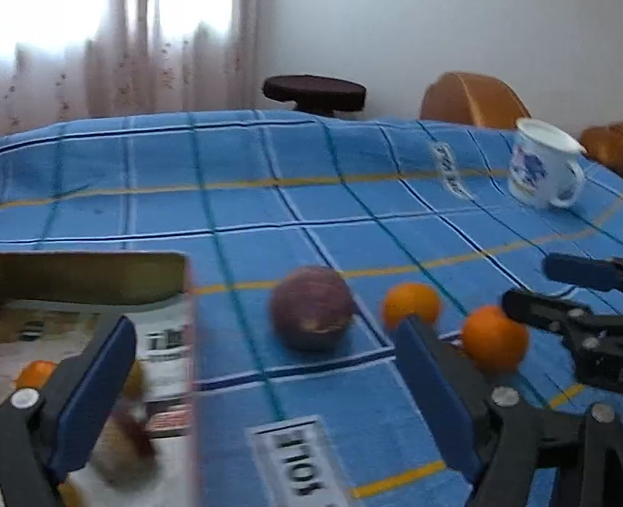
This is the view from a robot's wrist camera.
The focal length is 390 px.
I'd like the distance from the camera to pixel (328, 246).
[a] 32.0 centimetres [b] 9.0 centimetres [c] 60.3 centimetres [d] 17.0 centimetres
a
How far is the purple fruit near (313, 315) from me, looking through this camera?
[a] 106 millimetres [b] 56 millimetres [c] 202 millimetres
c
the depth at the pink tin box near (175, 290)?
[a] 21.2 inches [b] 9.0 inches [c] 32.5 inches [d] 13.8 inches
b
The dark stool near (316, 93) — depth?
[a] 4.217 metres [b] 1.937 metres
b
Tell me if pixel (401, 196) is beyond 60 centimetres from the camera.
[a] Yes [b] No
b
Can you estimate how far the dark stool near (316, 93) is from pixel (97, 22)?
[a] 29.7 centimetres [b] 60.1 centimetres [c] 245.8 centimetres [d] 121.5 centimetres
d
